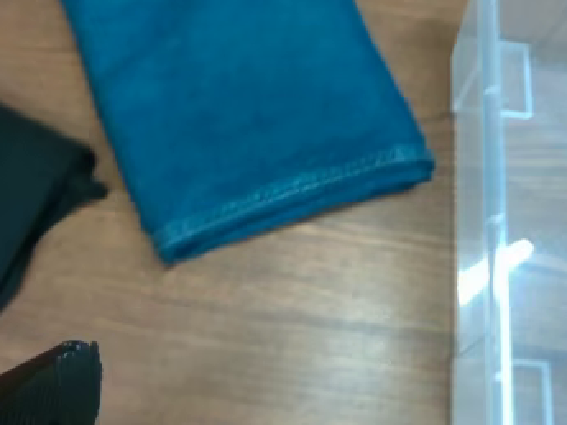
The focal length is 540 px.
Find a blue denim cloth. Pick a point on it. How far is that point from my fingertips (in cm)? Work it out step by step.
Where the fingertips would meet: pixel (348, 372), depth ~ 9.5 cm
Blue denim cloth: pixel (262, 127), depth ~ 37.9 cm
Forward = object depth - fingertip depth = 37.9 - 9.5 = 28.4 cm
Right of the fingertips ~ -6.4 cm
Down from the fingertips ~ -7.4 cm
Distance = sqrt(forward**2 + right**2 + down**2) = sqrt(28.4**2 + (-6.4)**2 + (-7.4)**2) = 30.0 cm
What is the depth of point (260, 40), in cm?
40.2
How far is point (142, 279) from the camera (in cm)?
38.3
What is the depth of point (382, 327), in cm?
39.1
